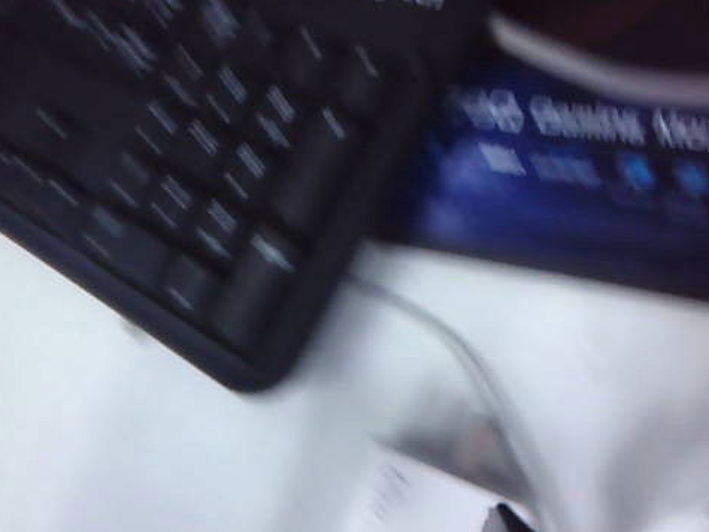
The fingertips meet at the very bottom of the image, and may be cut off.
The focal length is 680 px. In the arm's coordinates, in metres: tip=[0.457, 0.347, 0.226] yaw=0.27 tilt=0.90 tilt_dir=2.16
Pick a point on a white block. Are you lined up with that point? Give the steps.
White block: at (405, 526)
Going straight down, the gripper lands at: (383, 484)
Error right in the picture ≈ 0.005 m
Error up in the picture ≈ -0.010 m
Picture right, in the arm's axes = (cos(yaw), sin(yaw)) = (cos(0.27), sin(0.27)) = (0.964, 0.267)
Picture up, in the arm's axes = (-sin(yaw), cos(yaw)) = (-0.267, 0.964)
Move = error right · picture right + error up · picture up = 0.005 · (0.964, 0.267) + (-0.010) · (-0.267, 0.964) = (0.007, -0.008) m
New position = tip + move = (0.457, 0.347) + (0.007, -0.008) = (0.464, 0.339) m
Distance to move = √(0.007² + (-0.008)²) = 0.011 m
Lined up (within 0.02 m)? 0.011 < 0.02, so yes
